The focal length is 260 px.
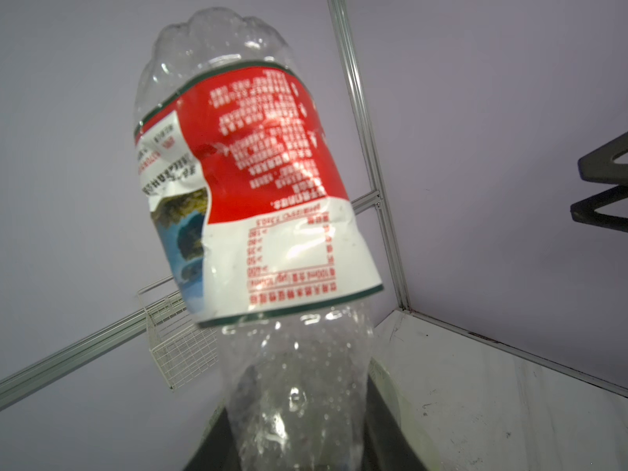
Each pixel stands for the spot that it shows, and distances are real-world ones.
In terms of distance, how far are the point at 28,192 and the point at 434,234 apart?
0.90 metres

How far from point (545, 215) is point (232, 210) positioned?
70.2 centimetres

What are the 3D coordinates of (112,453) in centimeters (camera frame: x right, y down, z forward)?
(-39.9, 40.3, 51.8)

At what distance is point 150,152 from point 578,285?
0.78 m

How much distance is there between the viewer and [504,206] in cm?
61.5

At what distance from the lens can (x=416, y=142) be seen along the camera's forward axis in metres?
0.72

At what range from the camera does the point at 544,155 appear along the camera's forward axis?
0.53 metres

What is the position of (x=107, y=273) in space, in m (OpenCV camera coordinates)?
(-0.387, 0.066, 0.486)

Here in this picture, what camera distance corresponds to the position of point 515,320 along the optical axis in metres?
0.70

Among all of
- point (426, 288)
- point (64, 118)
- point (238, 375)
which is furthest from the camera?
point (426, 288)

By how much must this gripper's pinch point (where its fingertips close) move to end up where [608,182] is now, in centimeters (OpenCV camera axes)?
(19.2, -8.1, 8.1)

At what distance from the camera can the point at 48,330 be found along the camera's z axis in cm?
44.7

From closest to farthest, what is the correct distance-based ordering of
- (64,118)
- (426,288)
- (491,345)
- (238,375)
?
(238,375) → (64,118) → (491,345) → (426,288)

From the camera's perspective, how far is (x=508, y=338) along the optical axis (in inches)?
28.91

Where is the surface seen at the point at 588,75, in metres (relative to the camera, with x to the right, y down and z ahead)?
(0.447, -0.244, 0.443)

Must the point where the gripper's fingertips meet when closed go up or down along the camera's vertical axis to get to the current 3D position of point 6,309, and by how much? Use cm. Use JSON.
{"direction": "down", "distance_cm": 6.3}

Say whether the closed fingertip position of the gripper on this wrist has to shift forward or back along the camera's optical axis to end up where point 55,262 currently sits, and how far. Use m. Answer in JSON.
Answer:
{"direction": "forward", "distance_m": 0.350}

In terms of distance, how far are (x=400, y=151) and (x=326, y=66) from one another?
0.30 meters

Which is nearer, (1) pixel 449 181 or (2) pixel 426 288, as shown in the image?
(1) pixel 449 181

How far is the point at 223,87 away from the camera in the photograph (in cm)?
7.1

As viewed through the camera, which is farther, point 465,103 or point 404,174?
point 404,174

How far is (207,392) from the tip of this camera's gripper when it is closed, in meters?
0.64

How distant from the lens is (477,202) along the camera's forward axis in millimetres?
657

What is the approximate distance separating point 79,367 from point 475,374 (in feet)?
2.73

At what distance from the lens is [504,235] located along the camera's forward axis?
0.64 m

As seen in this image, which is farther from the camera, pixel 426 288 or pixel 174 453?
pixel 426 288

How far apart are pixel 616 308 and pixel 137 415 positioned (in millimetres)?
970
